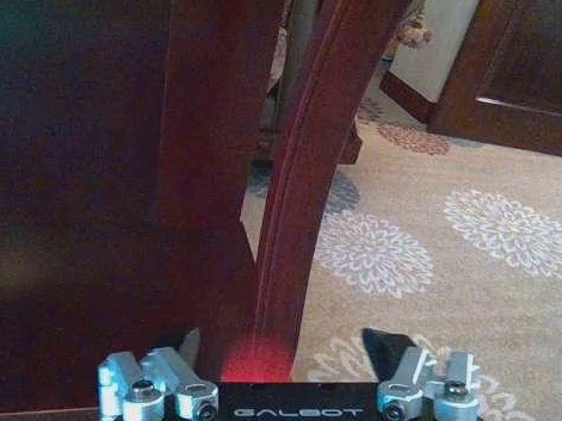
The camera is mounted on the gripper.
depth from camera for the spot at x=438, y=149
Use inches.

71.9 in.

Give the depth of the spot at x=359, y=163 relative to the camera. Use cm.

156.1 cm.

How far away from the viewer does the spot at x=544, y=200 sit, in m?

1.630 m.

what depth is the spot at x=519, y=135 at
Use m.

1.991 m.

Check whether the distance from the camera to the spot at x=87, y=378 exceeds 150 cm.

No.

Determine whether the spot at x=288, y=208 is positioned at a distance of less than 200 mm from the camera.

No.

